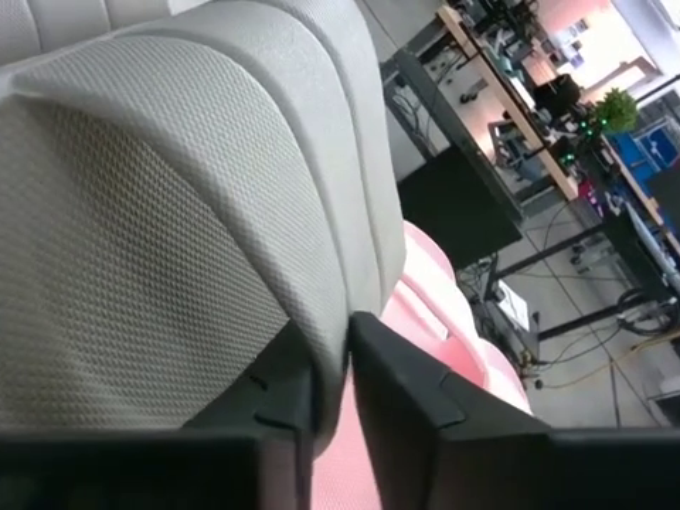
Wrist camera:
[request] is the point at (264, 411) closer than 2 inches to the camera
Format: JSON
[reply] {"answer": false}
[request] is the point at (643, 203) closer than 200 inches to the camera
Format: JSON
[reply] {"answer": true}
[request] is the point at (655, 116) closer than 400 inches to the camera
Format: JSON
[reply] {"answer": true}
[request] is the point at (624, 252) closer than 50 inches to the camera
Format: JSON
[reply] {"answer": false}
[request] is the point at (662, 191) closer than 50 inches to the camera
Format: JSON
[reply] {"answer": false}
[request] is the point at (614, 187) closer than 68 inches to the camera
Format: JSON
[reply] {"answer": false}
